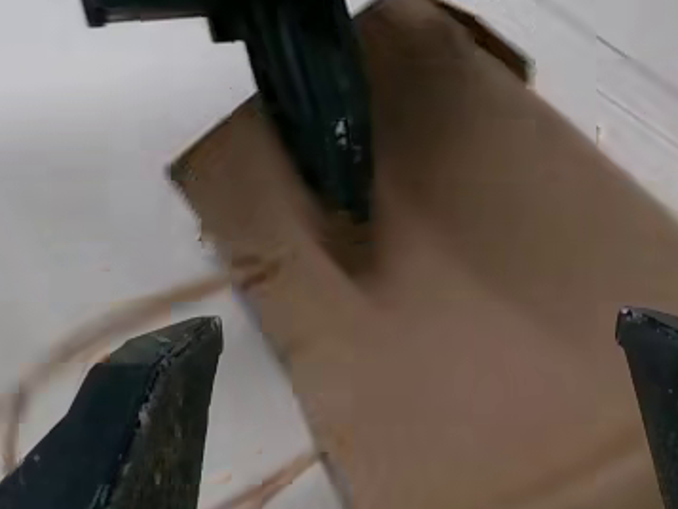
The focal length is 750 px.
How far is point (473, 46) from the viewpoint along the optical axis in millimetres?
253

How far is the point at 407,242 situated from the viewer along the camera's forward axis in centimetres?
22.3

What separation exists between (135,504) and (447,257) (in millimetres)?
161

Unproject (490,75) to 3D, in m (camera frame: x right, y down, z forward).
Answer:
(0.050, -0.059, 0.245)

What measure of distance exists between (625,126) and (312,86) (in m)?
0.249

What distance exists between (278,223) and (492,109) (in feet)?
0.257

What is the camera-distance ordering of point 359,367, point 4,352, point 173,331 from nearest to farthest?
point 173,331 < point 359,367 < point 4,352

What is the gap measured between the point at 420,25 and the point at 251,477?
164 millimetres

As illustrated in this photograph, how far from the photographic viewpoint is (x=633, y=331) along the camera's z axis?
97 millimetres

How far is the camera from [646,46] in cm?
46.6

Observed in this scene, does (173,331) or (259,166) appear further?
(259,166)

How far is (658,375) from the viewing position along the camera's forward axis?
90 mm

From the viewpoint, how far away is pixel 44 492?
6.2cm

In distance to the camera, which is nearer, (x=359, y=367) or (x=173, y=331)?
(x=173, y=331)

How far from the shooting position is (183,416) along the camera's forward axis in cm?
8.5

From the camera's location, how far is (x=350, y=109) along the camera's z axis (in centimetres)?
22.5

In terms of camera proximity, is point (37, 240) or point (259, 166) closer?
point (259, 166)

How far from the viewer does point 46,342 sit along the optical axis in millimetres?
298

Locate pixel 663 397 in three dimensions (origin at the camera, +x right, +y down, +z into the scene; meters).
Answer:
(0.039, 0.017, 0.088)

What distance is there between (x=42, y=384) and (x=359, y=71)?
0.168 metres

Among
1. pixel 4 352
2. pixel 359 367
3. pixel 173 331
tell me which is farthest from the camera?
pixel 4 352

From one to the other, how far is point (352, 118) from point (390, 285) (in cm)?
5.2

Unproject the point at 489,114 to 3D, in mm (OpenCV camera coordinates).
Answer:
(48, -45, 239)
